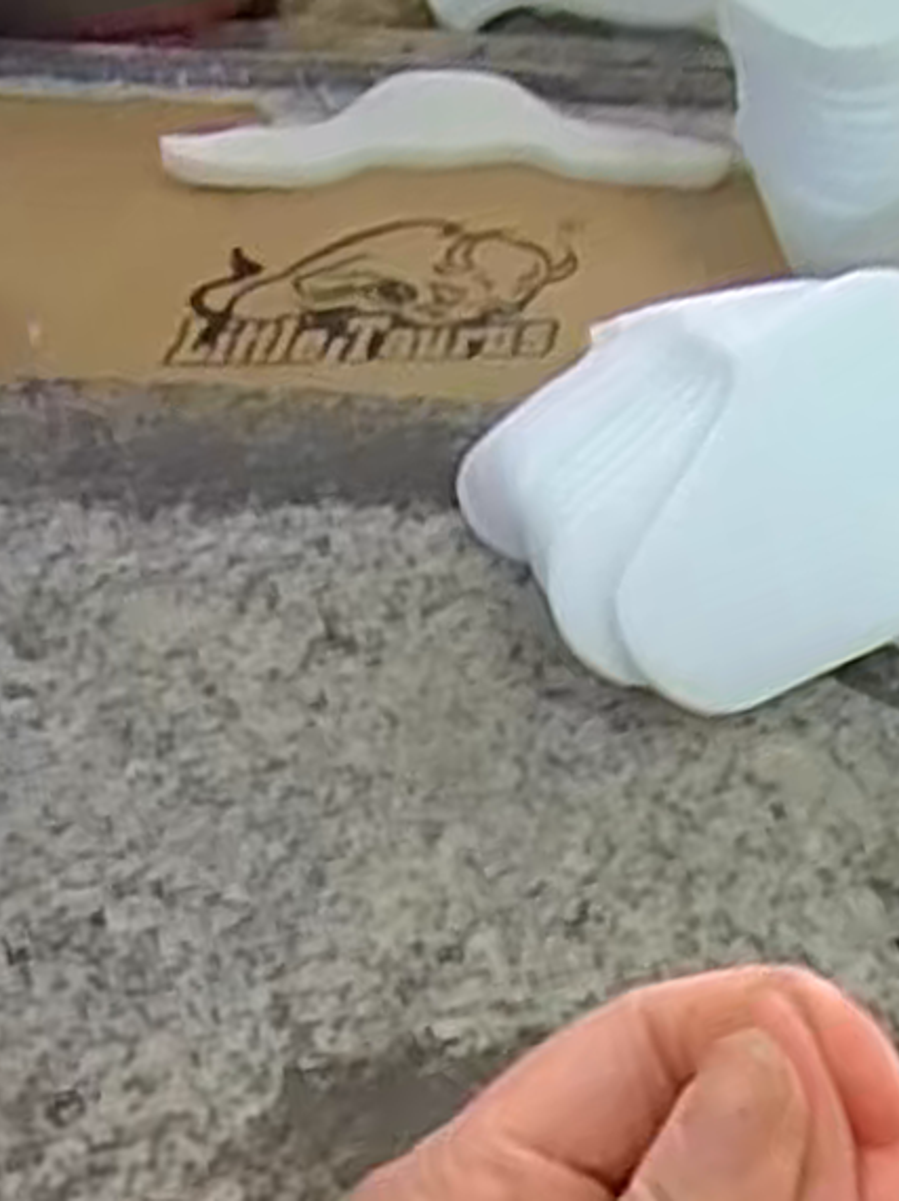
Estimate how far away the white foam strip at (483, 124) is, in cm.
71.3
